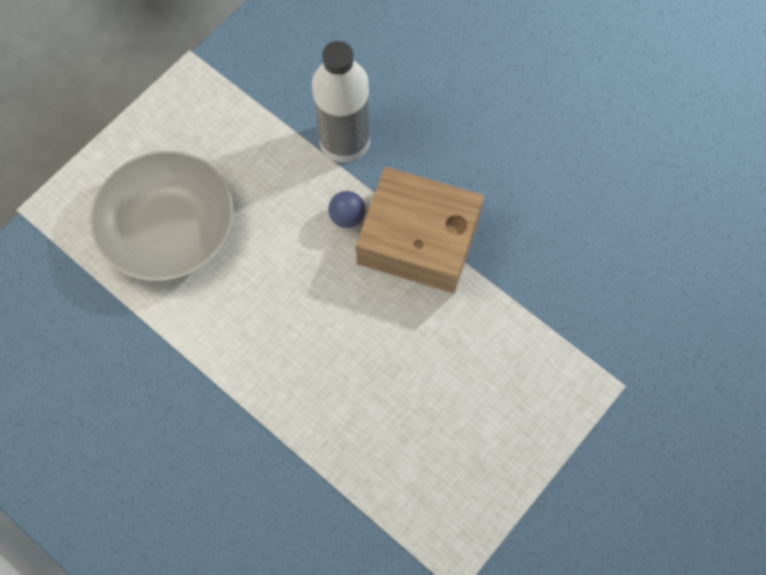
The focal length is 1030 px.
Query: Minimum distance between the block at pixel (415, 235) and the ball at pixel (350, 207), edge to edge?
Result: 0.7 cm
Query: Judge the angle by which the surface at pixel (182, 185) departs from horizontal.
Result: 27°
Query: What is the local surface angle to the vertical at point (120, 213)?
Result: 59°
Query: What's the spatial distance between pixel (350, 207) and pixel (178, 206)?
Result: 18.9 cm
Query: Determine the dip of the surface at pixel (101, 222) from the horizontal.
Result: 52°
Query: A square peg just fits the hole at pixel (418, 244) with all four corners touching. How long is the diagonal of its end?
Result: 1.1 cm
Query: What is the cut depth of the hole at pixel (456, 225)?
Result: 1.0 cm
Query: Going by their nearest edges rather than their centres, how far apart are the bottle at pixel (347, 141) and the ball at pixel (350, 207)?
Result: 4.6 cm
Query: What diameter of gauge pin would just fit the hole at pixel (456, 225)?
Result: 2.3 cm
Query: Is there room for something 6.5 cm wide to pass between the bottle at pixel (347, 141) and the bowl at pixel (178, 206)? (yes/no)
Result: yes
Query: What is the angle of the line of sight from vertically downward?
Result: 21°
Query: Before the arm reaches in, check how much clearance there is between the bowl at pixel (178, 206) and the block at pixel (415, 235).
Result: 13.2 cm
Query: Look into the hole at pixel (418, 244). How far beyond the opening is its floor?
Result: 0.5 cm
